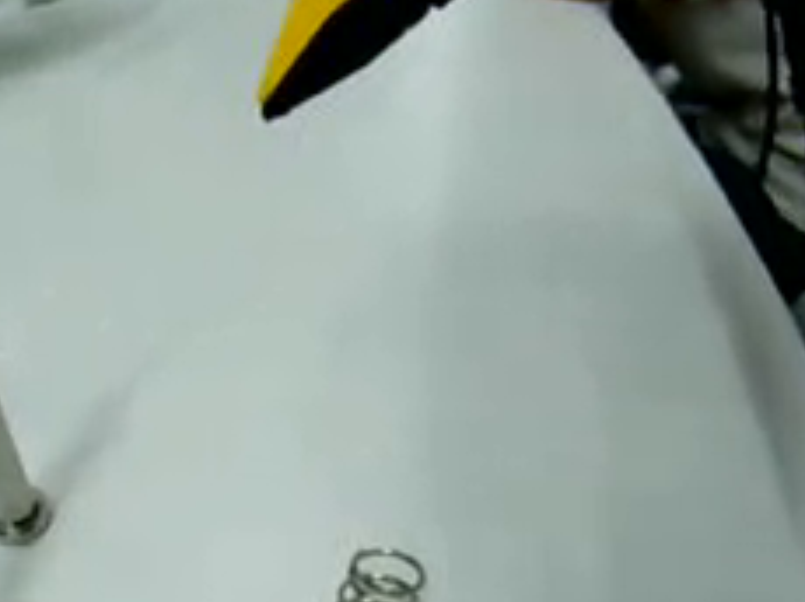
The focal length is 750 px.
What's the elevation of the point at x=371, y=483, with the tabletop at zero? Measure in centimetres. About 0.0 centimetres
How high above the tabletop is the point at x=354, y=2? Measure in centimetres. About 9.8 centimetres
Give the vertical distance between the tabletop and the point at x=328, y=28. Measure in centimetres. About 9.1 centimetres
